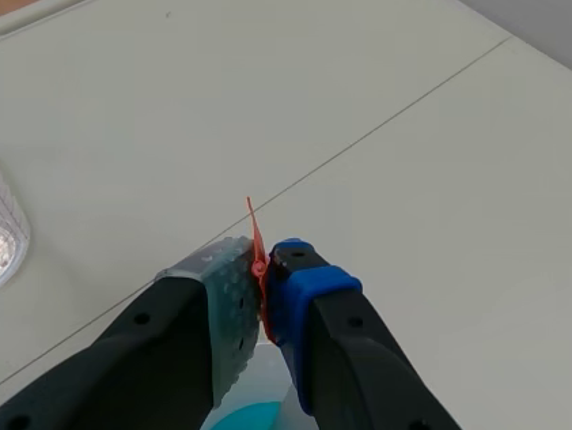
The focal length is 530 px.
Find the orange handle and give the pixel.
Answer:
(260, 253)

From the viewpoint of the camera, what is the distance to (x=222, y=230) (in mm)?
334

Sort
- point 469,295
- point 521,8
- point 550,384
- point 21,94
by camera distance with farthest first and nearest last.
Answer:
point 521,8, point 21,94, point 469,295, point 550,384

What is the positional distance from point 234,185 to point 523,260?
7.44 inches

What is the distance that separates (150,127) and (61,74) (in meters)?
0.090

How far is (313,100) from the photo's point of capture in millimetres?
396

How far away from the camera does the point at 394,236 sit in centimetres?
32.9

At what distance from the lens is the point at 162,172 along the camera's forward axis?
14.18 inches

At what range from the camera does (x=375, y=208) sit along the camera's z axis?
1.118 ft

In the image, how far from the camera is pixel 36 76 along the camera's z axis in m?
0.411

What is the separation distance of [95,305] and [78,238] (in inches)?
1.92

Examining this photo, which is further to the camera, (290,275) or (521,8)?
(521,8)

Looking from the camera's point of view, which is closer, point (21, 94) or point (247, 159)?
point (247, 159)

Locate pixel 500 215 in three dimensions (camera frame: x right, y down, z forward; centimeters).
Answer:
(13.9, 0.0, 33.6)

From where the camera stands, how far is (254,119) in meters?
0.386

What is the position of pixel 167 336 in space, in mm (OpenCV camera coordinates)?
(-19, 20, 88)

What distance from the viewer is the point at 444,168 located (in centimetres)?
35.9

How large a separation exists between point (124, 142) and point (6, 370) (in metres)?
0.165
